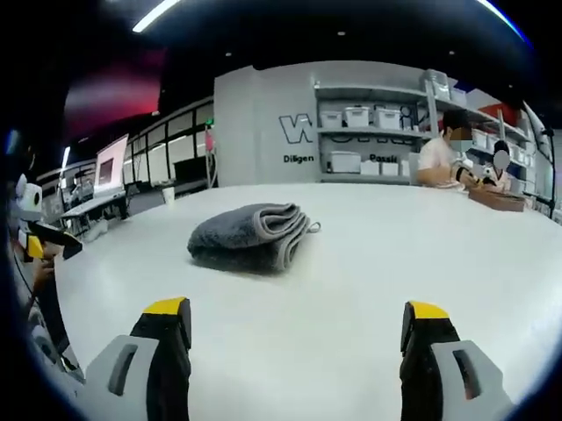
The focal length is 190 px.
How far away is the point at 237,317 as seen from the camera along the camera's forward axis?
6.88 inches

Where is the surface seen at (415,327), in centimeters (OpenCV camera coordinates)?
(6.2, 5.5, 6.5)

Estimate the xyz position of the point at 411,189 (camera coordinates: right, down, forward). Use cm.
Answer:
(64.7, -15.2, 85.1)

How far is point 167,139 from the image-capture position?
141.64 inches

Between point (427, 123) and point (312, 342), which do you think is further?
point (427, 123)

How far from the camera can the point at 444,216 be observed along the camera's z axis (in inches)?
16.59

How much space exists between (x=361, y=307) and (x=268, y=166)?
2891mm

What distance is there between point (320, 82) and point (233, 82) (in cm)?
145.5

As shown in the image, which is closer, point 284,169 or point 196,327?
point 196,327

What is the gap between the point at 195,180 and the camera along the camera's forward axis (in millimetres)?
2817

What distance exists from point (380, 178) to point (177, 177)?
3.85m

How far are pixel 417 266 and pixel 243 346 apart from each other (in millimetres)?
258

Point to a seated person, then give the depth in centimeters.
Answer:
(439, 162), 92.8 centimeters

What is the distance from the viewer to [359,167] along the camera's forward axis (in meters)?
2.28

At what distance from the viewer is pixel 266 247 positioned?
10.03 inches

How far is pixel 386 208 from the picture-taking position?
530mm

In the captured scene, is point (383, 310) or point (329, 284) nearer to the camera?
point (383, 310)

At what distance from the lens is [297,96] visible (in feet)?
8.09
